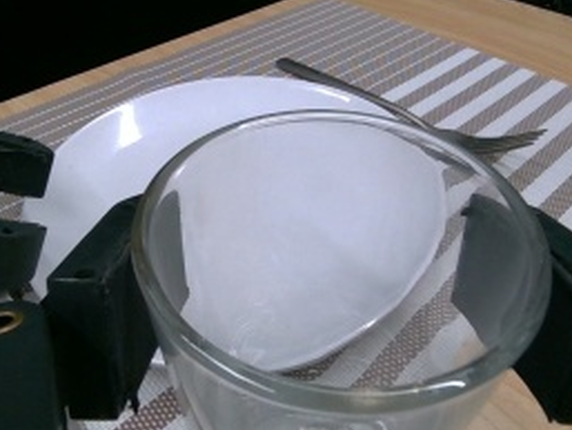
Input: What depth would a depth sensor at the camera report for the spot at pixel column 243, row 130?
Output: About 97 millimeters.
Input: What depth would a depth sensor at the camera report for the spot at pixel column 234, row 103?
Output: About 301 millimeters.
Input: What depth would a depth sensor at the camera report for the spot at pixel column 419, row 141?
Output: About 98 millimeters.
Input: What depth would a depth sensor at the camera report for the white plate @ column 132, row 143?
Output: About 277 millimeters.
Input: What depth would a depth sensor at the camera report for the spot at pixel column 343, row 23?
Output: About 413 millimeters.
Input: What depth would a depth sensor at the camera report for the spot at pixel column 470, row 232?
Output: About 93 millimeters.
